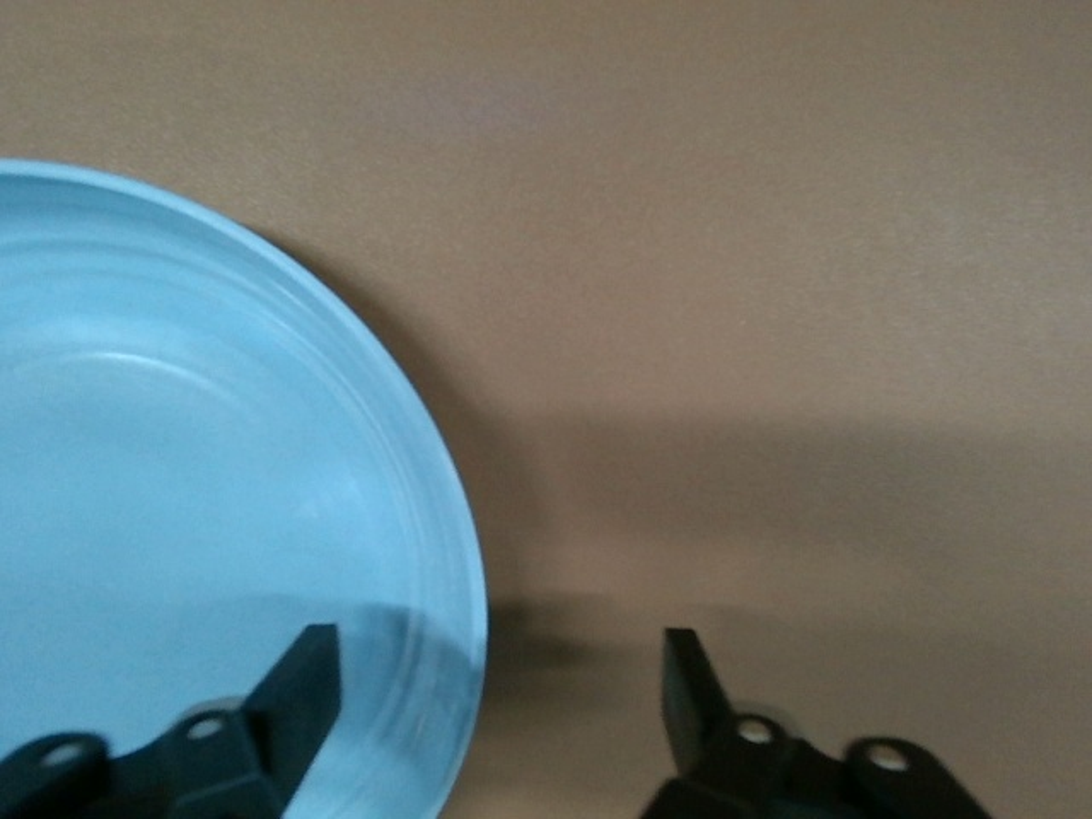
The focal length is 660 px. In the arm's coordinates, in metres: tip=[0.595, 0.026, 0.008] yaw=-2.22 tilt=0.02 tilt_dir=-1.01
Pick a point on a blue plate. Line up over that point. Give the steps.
Blue plate: pixel (229, 476)
Spot straight below the gripper: (509, 631)
Gap right in the image: about -0.069 m
Gap up in the image: about 0.044 m
Image right, in the arm's axes = (cos(yaw), sin(yaw)) = (cos(-2.22), sin(-2.22)) = (-0.605, -0.797)
Image up, in the arm's axes = (-sin(yaw), cos(yaw)) = (0.797, -0.605)
Move = gap right * image right + gap up * image up = -0.069 * (-0.605, -0.797) + 0.044 * (0.797, -0.605) = (0.077, 0.028) m
Target = tip + move = (0.595, 0.026) + (0.077, 0.028) = (0.672, 0.054) m
Length of the move = sqrt(0.077^2 + 0.028^2) = 0.082 m
Already lined up (within 0.02 m)? 0.082 >= 0.02, so no
